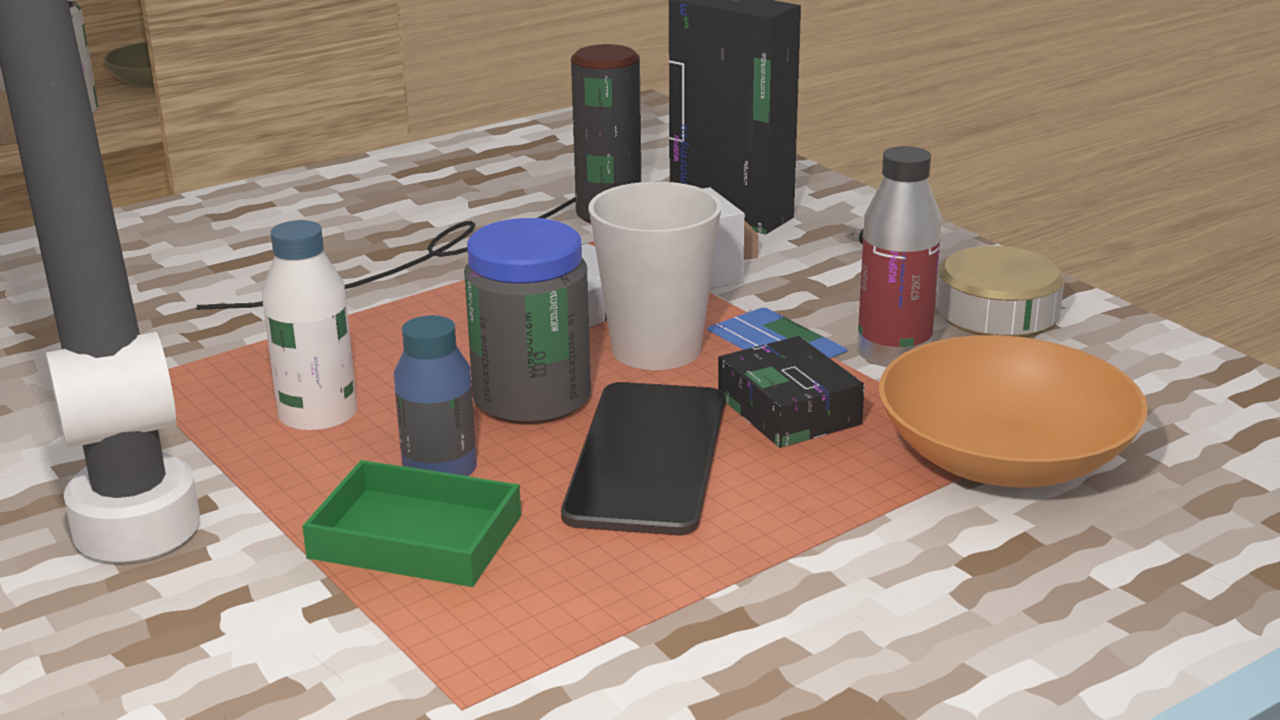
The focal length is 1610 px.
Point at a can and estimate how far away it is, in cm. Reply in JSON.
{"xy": [999, 291], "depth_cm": 107.6}
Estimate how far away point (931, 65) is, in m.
4.333
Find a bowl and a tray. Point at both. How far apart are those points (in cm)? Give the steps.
Bowl: at (1012, 408), depth: about 98.9 cm
Tray: at (413, 522), depth: about 89.1 cm
Gap across the image: about 35.9 cm
Depth gap = 98.9 - 89.1 = 9.8 cm
Distance = sqrt(gap across the image^2 + depth gap^2) = sqrt(35.9^2 + 9.8^2) = 37.2 cm
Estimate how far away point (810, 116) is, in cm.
397.4
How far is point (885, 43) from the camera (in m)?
4.520
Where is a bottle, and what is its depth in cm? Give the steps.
Pixel: (899, 259)
Edges: (862, 253), (938, 258)
Apparent size = sqrt((938 - 862)^2 + (258 - 253)^2) = 76 px
Actual size: about 4.8 cm
Distance from the camera = focal length * actual size / apparent size = 1610 * 4.8 / 76 = 101.7 cm
